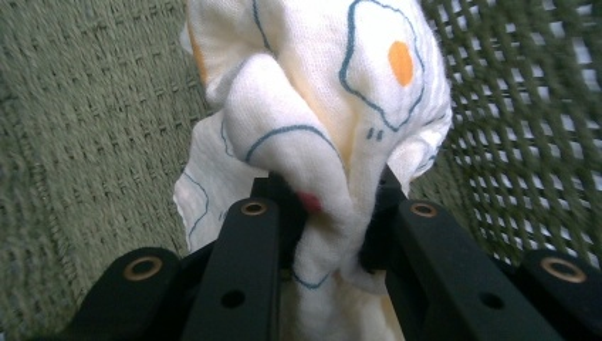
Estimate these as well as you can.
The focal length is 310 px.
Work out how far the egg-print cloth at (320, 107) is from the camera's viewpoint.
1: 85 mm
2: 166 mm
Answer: 1
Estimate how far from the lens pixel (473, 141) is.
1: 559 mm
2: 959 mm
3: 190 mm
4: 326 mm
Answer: 3
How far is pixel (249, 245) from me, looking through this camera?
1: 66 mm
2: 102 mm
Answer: 1
